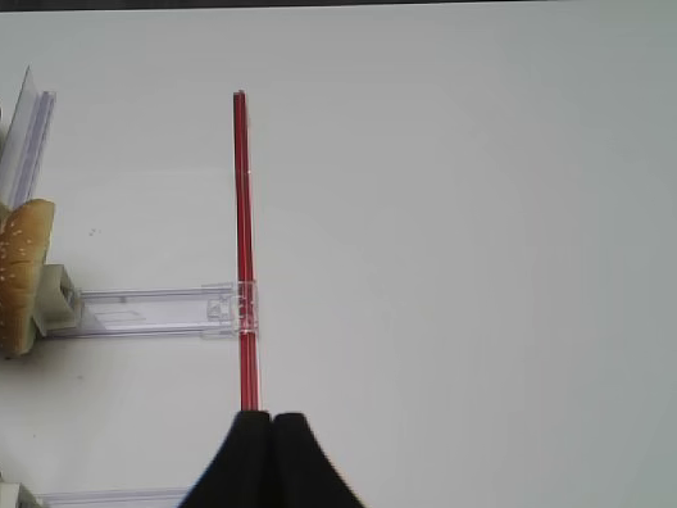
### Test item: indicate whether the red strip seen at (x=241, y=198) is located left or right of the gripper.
left

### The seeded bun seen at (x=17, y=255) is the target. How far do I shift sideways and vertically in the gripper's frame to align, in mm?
132 mm to the left, 31 mm down

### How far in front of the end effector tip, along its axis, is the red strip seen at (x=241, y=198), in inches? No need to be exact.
14 in

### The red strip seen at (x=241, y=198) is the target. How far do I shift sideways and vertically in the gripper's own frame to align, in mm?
21 mm to the left, 36 mm down

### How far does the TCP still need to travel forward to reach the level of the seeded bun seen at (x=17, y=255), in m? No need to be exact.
0.21 m

